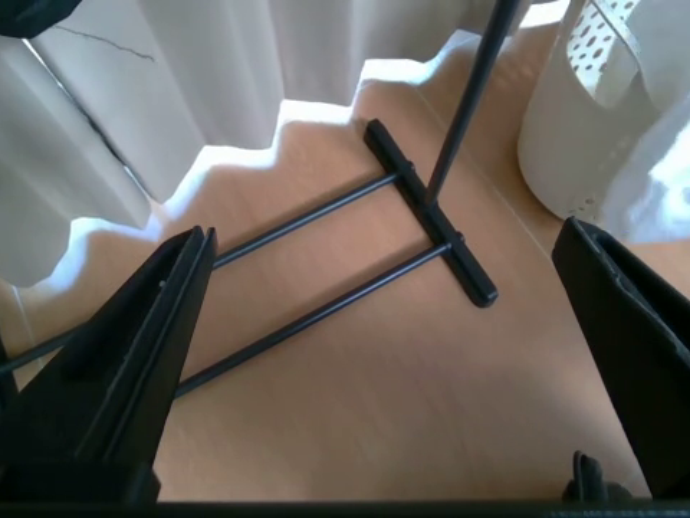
the depth at point x=295, y=147?
A: 13.1 centimeters
B: 47.9 centimeters
C: 91.5 centimeters
D: 25.1 centimeters
C

Checking: how far is point x=549, y=307 from my camera right now?
A: 116.4 centimeters
B: 79.9 centimeters
B

Next, the distance between point x=295, y=147 and point x=25, y=333.
A: 26.0 centimeters
B: 56.6 centimeters
C: 11.9 centimeters
D: 123.2 centimeters
B

What's the as-the-crow-flies distance from point x=549, y=307 to point x=339, y=327?
A: 99.9 centimeters
B: 35.8 centimeters
C: 59.8 centimeters
B

How far back from the lens is point x=25, y=333?
A: 44.4 centimeters
B: 136.4 centimeters
C: 77.8 centimeters
D: 239.0 centimeters
C

